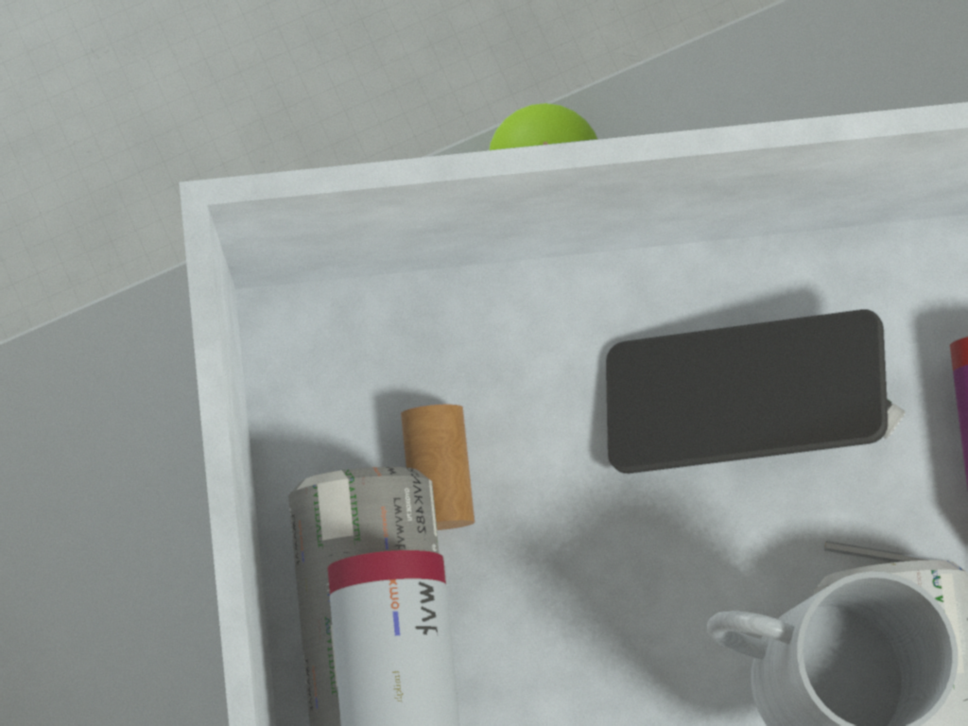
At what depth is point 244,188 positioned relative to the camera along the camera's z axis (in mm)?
2088

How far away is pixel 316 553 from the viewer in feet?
7.193

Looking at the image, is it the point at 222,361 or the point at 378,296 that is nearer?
the point at 222,361

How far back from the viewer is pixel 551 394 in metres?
2.289

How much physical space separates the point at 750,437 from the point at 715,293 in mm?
98

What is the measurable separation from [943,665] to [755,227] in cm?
30.2

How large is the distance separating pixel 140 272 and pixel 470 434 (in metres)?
0.826

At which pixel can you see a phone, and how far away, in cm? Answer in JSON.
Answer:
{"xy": [747, 391], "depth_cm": 225.0}

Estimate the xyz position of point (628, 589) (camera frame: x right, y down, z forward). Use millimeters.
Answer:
(78, 123, 2270)

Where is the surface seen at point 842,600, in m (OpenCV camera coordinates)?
(0.185, 0.122, 2.156)

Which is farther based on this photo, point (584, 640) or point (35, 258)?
point (35, 258)

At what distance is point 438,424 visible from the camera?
2.252m

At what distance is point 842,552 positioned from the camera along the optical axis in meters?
2.270

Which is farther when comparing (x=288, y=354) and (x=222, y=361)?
(x=288, y=354)

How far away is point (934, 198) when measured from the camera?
7.396 feet

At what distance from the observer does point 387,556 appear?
2122 mm

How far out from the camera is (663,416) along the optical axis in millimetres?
2262

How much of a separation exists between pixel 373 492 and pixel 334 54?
0.956 m
